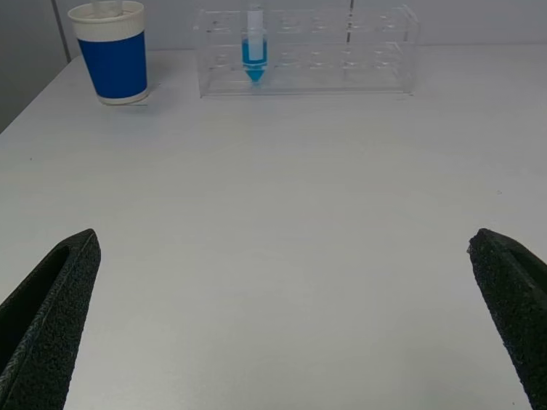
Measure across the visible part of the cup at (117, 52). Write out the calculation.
Actual span ≈ 6.7 cm
Opposite edges: (82, 55), (145, 51)
Span in pixels = √((145 - 82)² + (55 - 51)²) = 63 px
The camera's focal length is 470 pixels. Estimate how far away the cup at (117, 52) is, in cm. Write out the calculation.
Distance from the camera = focal length × actual span / span in pixels = 470 × 6.7 / 63 = 50.0 cm
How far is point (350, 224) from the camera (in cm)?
34.8
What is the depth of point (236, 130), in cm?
47.6
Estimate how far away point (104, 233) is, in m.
0.350
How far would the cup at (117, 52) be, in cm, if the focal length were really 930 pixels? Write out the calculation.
Distance from the camera = focal length × actual span / span in pixels = 930 × 6.7 / 63 = 98.9 cm
